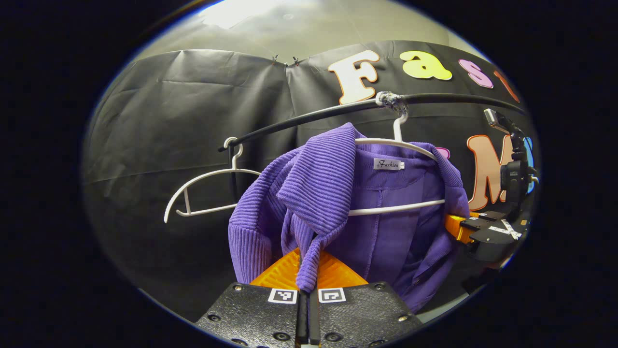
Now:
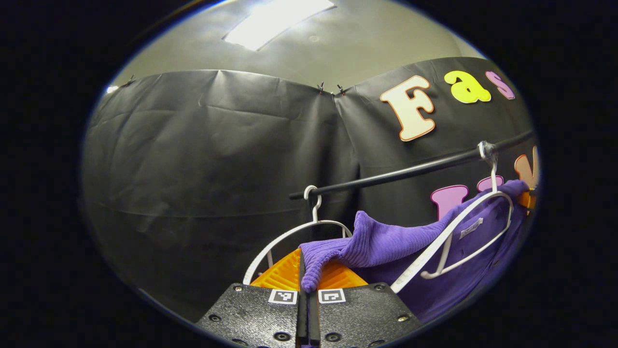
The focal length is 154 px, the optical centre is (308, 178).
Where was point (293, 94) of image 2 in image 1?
[244, 64]
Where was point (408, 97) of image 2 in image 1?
[354, 68]
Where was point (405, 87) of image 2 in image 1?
[353, 59]
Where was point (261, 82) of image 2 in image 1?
[215, 57]
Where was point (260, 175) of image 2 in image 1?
[197, 134]
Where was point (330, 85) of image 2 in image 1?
[286, 57]
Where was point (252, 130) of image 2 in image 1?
[197, 96]
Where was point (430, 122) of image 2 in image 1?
[371, 89]
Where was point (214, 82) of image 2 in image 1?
[174, 61]
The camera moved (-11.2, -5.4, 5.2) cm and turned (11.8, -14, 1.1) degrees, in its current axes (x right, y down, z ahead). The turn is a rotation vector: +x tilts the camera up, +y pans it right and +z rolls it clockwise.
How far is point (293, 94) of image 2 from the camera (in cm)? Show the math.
Match in image 1: (244, 64)
Lens distortion: too large to triangulate
Depth ≈ 62.6 cm
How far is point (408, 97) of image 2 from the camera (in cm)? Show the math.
Match in image 1: (354, 68)
Lens distortion: too large to triangulate
Depth ≈ 48.7 cm
